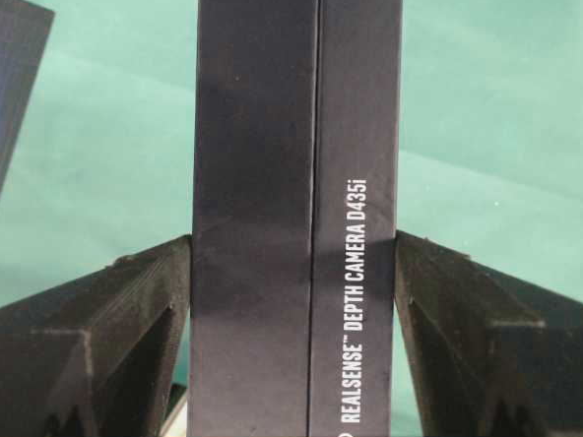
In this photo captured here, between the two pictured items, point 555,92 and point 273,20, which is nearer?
point 273,20

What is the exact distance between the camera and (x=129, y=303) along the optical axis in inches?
4.34

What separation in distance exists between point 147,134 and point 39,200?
107 mm

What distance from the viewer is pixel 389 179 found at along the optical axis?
0.142 m

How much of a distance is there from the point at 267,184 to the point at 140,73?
0.367m

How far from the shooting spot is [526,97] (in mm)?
440

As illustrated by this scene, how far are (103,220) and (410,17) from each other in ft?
0.909

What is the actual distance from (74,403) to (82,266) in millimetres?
451

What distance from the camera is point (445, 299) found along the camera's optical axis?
11.3 cm

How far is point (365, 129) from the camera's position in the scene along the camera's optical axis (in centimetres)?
14.0

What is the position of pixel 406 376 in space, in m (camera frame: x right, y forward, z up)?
(0.089, 0.498, -0.123)

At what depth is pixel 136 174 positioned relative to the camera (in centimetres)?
49.5

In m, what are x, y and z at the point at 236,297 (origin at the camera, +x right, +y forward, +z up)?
(-0.012, 0.143, -0.018)

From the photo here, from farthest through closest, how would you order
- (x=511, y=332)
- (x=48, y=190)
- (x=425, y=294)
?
1. (x=48, y=190)
2. (x=425, y=294)
3. (x=511, y=332)

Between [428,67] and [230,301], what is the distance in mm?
346

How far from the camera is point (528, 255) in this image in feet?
1.517

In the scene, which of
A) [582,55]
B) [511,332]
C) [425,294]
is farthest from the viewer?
[582,55]

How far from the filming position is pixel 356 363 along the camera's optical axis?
0.142 meters

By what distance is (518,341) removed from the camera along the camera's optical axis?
8.8cm

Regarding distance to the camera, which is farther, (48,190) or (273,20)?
(48,190)

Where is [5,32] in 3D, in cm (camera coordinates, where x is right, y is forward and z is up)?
(-21.6, 48.5, 14.1)

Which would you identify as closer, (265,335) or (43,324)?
(43,324)

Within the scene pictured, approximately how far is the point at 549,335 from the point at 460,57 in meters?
0.383
